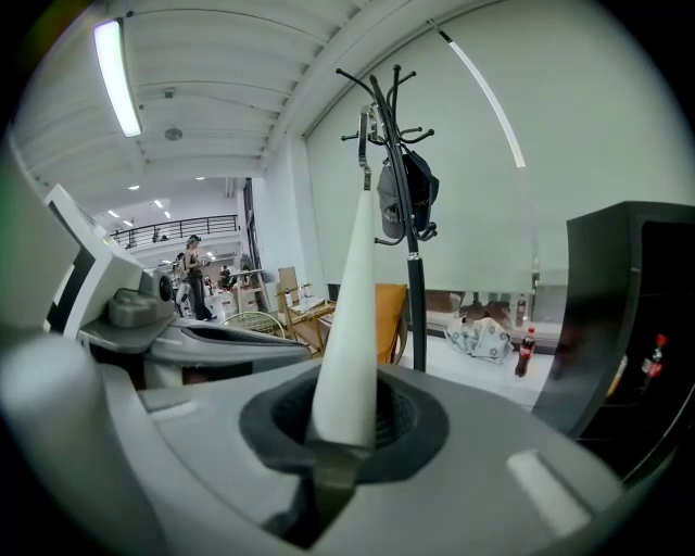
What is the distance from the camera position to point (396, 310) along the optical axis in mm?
834

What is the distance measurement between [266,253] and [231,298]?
4.117 ft

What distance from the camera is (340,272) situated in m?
1.61

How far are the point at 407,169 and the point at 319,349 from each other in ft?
3.50

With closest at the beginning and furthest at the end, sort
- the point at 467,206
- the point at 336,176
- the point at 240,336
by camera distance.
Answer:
the point at 240,336 < the point at 467,206 < the point at 336,176

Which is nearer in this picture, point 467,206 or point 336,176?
point 467,206

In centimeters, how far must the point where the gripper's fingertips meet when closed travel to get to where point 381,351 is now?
79.9

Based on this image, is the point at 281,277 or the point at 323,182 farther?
the point at 281,277

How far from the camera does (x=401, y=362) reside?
89.8 cm

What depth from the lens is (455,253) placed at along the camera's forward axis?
78.4 cm

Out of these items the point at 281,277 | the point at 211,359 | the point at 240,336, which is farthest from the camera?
the point at 281,277

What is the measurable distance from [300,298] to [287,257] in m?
1.11

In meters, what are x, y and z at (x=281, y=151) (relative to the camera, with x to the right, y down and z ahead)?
(-0.859, -1.614, 1.725)

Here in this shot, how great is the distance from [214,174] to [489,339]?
3.65m

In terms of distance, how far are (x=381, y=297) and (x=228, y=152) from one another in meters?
3.03

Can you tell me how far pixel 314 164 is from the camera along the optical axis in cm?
161.2

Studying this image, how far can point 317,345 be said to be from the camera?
104.7 cm

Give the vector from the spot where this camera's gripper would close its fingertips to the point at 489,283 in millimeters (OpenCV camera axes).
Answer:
(704, -17, 562)

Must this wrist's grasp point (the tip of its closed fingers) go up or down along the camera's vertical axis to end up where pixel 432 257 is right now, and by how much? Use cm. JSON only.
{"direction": "up", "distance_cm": 16.3}

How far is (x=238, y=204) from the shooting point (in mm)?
6054

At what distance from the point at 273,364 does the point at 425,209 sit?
1.812 feet

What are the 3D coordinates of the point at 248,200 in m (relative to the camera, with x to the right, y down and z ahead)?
(-4.005, -3.054, 5.612)

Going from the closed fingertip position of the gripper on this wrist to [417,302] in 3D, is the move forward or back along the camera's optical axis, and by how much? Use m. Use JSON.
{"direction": "forward", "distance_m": 0.400}

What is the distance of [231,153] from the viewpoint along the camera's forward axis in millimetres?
1890

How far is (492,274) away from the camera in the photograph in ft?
2.13

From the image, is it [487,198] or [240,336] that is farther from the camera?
[487,198]

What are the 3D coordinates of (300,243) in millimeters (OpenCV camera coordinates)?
(-518, -354, 1703)
